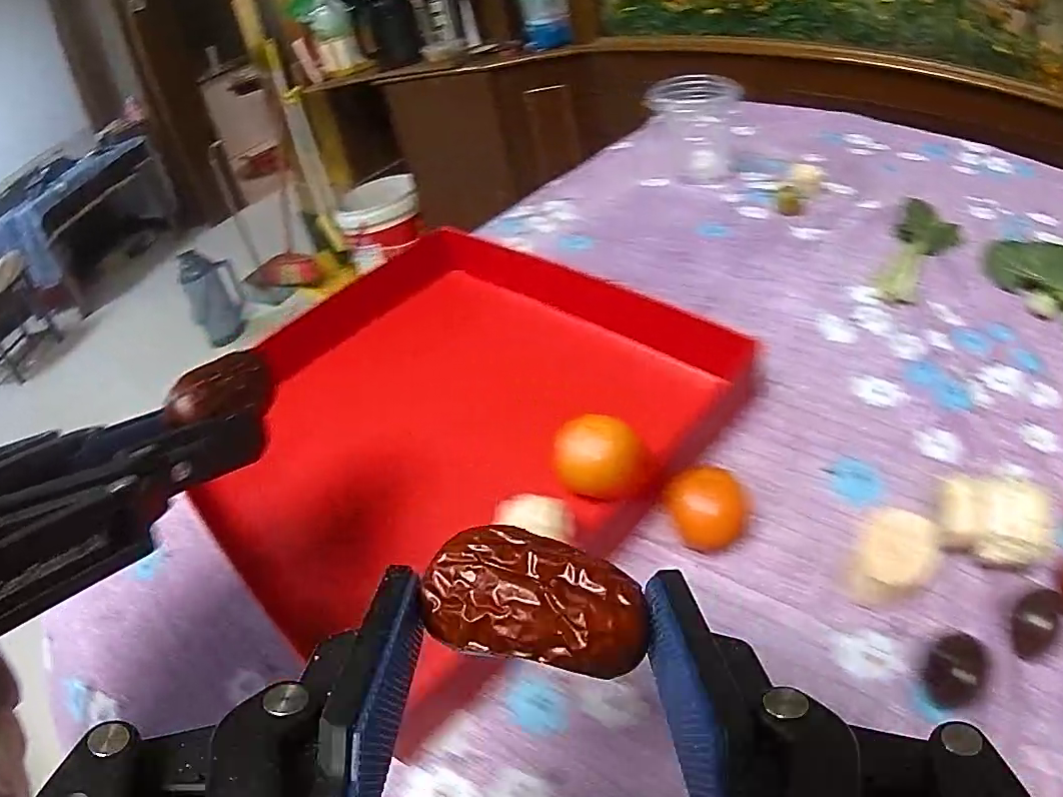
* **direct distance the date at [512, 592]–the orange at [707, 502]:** 13.8 centimeters
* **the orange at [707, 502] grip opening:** 2.9 centimeters
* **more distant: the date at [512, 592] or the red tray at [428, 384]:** the red tray
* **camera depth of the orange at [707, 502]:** 22.3 centimeters
